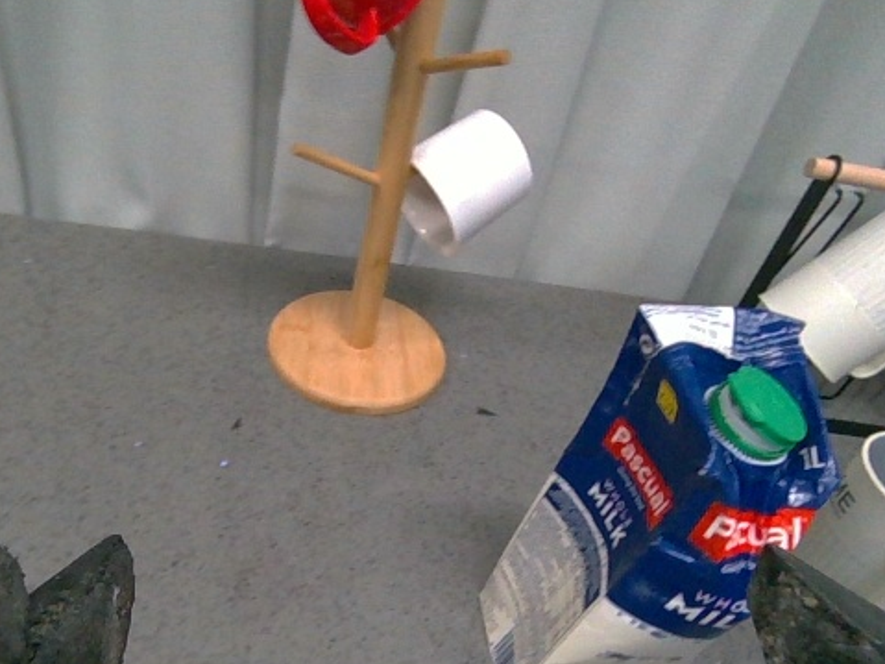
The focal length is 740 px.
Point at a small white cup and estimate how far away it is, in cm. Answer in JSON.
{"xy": [472, 169], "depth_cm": 44.1}
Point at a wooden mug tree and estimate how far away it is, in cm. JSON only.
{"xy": [353, 350], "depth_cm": 52.4}
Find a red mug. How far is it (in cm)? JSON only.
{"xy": [353, 12], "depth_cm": 33.7}
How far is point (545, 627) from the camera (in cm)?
32.9
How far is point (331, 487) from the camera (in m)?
0.44
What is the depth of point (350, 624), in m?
0.38
